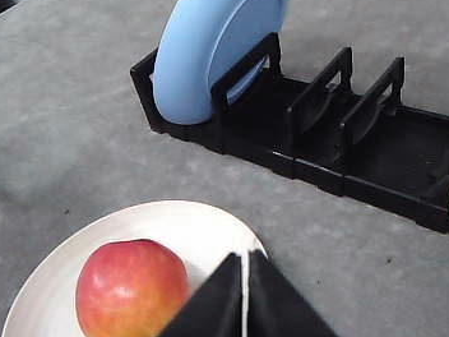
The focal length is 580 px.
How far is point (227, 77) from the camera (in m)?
0.539
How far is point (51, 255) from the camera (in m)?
0.474
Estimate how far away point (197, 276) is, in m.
0.457
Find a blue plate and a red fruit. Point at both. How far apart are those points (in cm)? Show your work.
Blue plate: at (234, 0), depth ≈ 48.1 cm
Red fruit: at (132, 286), depth ≈ 37.4 cm
Gap in the image plane ≈ 21.9 cm
Depth gap = 48.1 - 37.4 = 10.7 cm
Total distance = √(gap in the image plane² + depth gap²) = √(21.9² + 10.7²) = 24.4 cm
